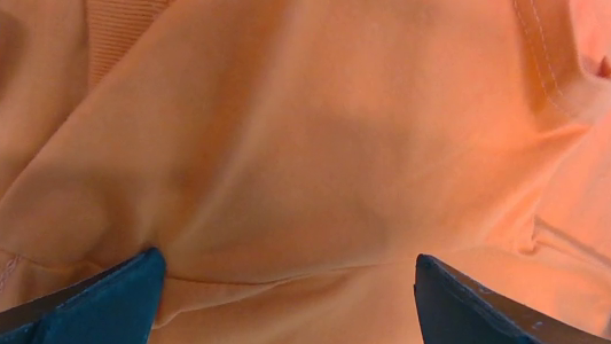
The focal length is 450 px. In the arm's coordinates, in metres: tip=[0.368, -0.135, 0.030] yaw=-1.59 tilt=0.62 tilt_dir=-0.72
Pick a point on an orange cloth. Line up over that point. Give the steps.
Orange cloth: at (299, 111)
Spot straight below the gripper: (271, 246)
Offset right in the image ≈ 0.010 m
Offset up in the image ≈ 0.047 m
Image right, in the arm's axes = (cos(yaw), sin(yaw)) = (cos(-1.59), sin(-1.59)) = (-0.019, -1.000)
Image up, in the arm's axes = (-sin(yaw), cos(yaw)) = (1.000, -0.019)
Move = offset right * image right + offset up * image up = 0.010 * (-0.019, -1.000) + 0.047 * (1.000, -0.019) = (0.047, -0.011) m
New position = tip + move = (0.368, -0.135) + (0.047, -0.011) = (0.415, -0.146) m
Distance to move = sqrt(0.047^2 + (-0.011)^2) = 0.048 m
Lined up to begin with (within 0.02 m)? 0.048 >= 0.02, so no
